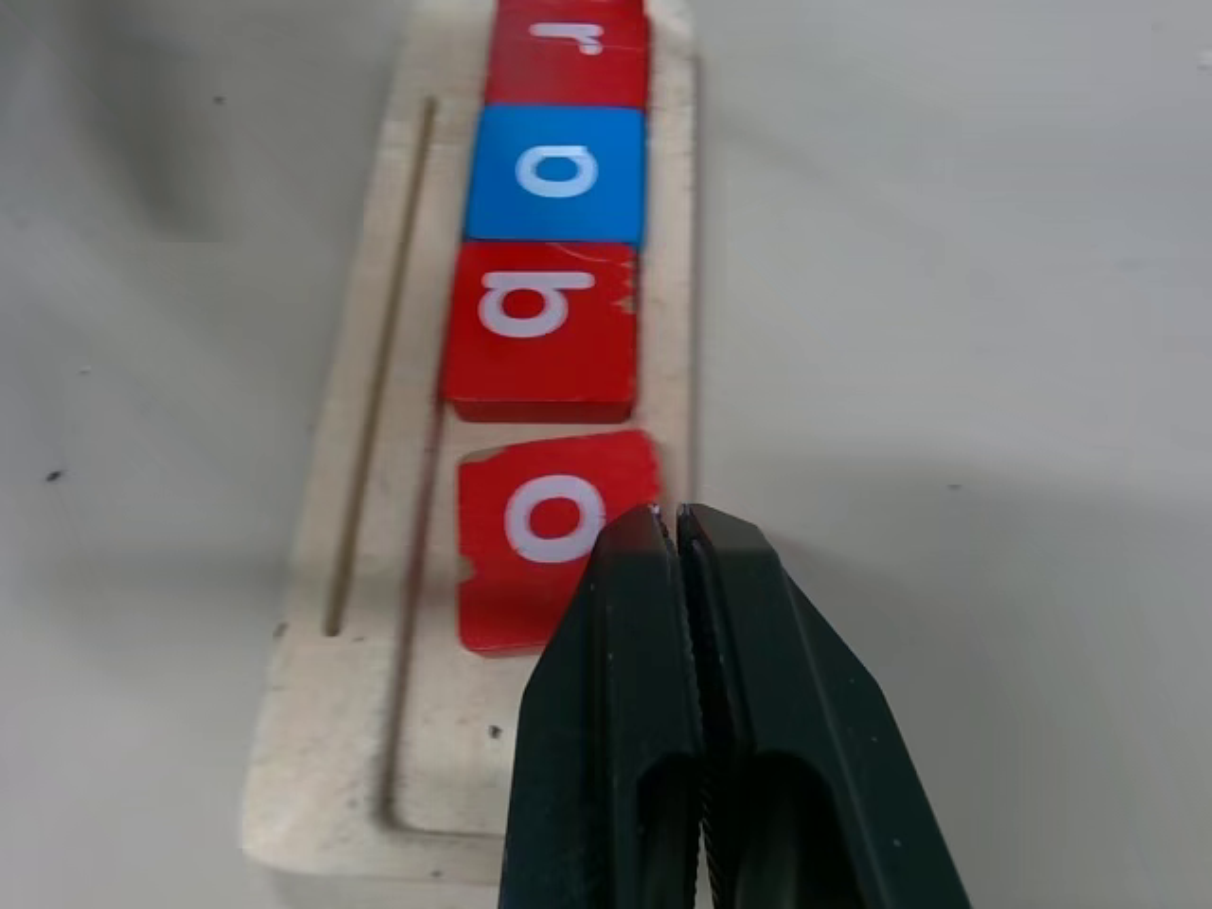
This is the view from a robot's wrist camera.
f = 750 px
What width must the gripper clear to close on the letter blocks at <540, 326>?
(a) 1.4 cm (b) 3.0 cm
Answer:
(b) 3.0 cm
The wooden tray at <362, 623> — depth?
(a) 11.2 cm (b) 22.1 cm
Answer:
(a) 11.2 cm
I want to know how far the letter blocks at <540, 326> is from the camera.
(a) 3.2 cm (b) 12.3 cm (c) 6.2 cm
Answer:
(b) 12.3 cm
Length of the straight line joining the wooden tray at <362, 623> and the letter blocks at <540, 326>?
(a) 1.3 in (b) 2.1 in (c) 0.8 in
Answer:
(b) 2.1 in
